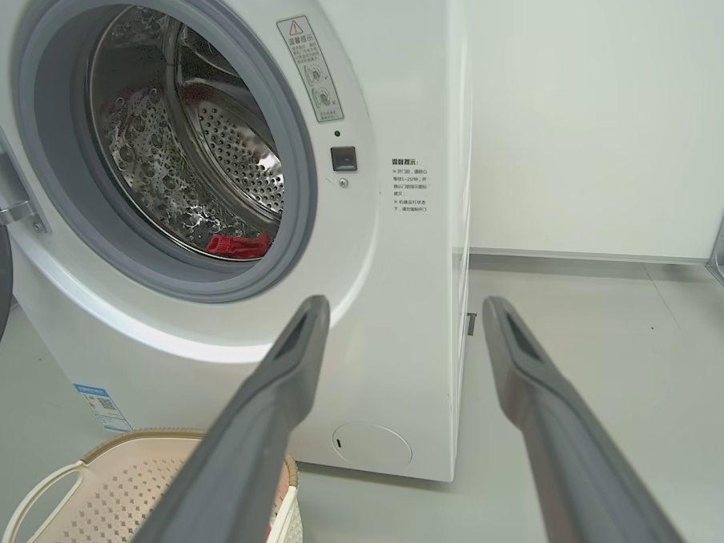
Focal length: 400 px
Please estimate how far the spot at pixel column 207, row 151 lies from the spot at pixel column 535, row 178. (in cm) about 68.5 centimetres
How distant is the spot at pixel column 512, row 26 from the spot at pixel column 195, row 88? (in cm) about 59.5 centimetres
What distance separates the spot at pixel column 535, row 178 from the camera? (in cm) about 86.4 centimetres
